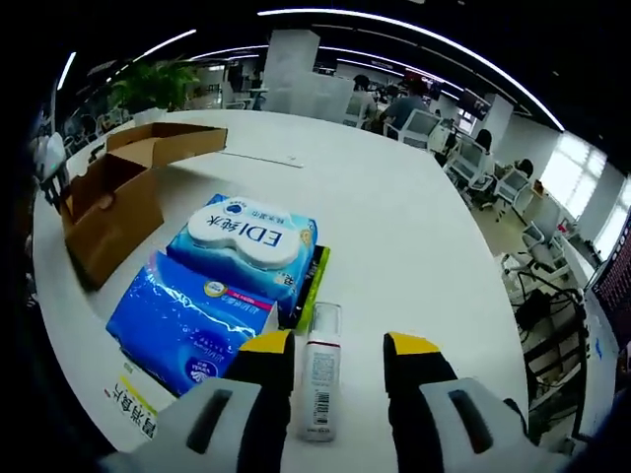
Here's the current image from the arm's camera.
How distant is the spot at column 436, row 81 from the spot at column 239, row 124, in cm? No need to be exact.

About 310cm, straight-line.

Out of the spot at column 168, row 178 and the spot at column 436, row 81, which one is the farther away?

The spot at column 436, row 81 is further away.

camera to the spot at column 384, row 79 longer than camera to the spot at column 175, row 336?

yes

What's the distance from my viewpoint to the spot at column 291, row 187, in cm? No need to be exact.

Looks like 37cm.

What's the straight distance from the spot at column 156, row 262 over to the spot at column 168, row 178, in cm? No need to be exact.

Around 31cm, point to point.

